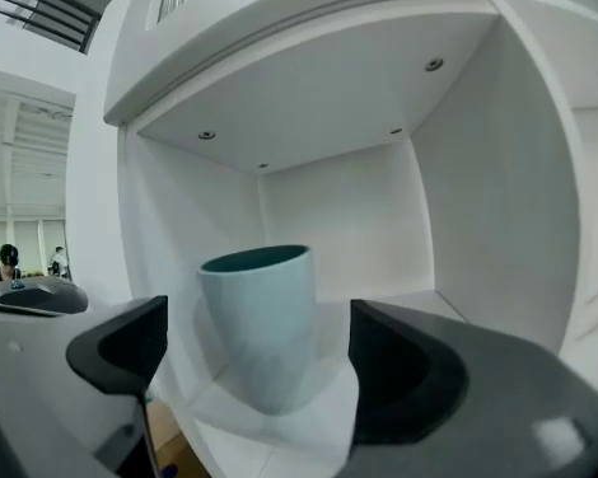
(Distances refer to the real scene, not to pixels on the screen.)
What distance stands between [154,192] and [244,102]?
0.316ft

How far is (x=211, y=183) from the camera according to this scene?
0.19 metres

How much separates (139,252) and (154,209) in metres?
0.04

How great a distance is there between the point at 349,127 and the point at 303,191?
5.25 inches

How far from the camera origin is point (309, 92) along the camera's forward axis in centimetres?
11.0

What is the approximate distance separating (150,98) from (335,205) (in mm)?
263

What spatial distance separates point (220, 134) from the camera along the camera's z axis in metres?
0.14

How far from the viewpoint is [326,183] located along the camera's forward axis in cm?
29.0

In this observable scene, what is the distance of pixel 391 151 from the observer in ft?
0.85

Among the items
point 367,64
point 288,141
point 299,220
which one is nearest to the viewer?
point 367,64

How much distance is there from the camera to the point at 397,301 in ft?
0.89

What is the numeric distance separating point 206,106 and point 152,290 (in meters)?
0.14

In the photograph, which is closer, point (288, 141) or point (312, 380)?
point (312, 380)

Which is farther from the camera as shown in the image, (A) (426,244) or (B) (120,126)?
(A) (426,244)

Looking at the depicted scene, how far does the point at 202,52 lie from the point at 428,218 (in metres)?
0.32

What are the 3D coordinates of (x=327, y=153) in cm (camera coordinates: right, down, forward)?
(4.3, -11.8, 25.3)

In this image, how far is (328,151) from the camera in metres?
0.25

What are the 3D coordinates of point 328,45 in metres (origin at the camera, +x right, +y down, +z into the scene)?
(0.020, -0.096, 0.070)

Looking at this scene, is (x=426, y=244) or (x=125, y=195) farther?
(x=426, y=244)

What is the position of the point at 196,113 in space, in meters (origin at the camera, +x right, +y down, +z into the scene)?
(-0.067, -0.085, 0.101)

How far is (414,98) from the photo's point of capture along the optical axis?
13.5 centimetres

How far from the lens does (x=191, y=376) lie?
13.4cm

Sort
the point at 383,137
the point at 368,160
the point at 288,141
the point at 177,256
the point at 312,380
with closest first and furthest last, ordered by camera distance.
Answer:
the point at 177,256 → the point at 312,380 → the point at 288,141 → the point at 383,137 → the point at 368,160
